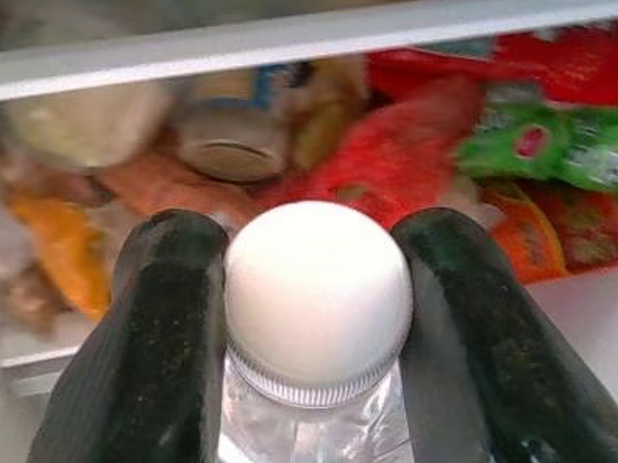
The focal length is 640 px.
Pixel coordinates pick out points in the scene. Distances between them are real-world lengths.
Judging from the image, how far is the spot at pixel 473,262 from the spot at pixel 473,208?
Answer: 38.8 cm
Of the two, the spot at pixel 113,321 and the spot at pixel 473,208, which one is farther back?
Answer: The spot at pixel 473,208
what is distance of the spot at pixel 473,262 to the camera
Answer: 8.2 cm
From the viewpoint of this shot, is the spot at pixel 534,86 under 100 cm away?
Answer: Yep
Estimate the distance from the camera to the spot at pixel 244,282.
Answer: 8.8 cm
does the spot at pixel 24,388 exceed 110 cm in distance from the camera
Answer: Nope
